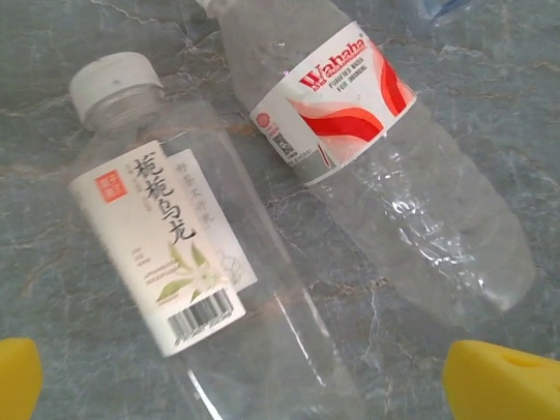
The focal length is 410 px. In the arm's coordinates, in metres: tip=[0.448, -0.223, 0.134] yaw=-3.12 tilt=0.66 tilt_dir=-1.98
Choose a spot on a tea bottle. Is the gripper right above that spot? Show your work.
Tea bottle: at (169, 260)
Going straight down, the gripper lands at: (189, 321)
Gap right in the picture: about -0.008 m
Gap up in the picture: about 0.023 m
Picture right, in the arm's axes = (cos(yaw), sin(yaw)) = (cos(-3.12), sin(-3.12)) = (-1.000, -0.022)
Picture up, in the arm's axes = (-sin(yaw), cos(yaw)) = (0.022, -1.000)
Move = gap right * picture right + gap up * picture up = -0.008 * (-1.000, -0.022) + 0.023 * (0.022, -1.000) = (0.009, -0.023) m
Target = tip + move = (0.448, -0.223) + (0.009, -0.023) = (0.457, -0.246) m
Distance to move = sqrt(0.009^2 + (-0.023)^2) = 0.025 m
Lined up (within 0.02 m)? 0.025 >= 0.02, so no
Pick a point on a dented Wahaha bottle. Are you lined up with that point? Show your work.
Dented Wahaha bottle: at (365, 156)
Going straight down, the gripper lands at: (189, 321)
Gap right in the picture: about 0.078 m
Gap up in the picture: about 0.069 m
Picture right, in the arm's axes = (cos(yaw), sin(yaw)) = (cos(-3.12), sin(-3.12)) = (-1.000, -0.022)
Picture up, in the arm's axes = (-sin(yaw), cos(yaw)) = (0.022, -1.000)
Move = gap right * picture right + gap up * picture up = 0.078 * (-1.000, -0.022) + 0.069 * (0.022, -1.000) = (-0.076, -0.071) m
Target = tip + move = (0.448, -0.223) + (-0.076, -0.071) = (0.372, -0.294) m
Distance to move = sqrt((-0.076)^2 + (-0.071)^2) = 0.104 m
Lined up (within 0.02 m)? 0.104 >= 0.02, so no
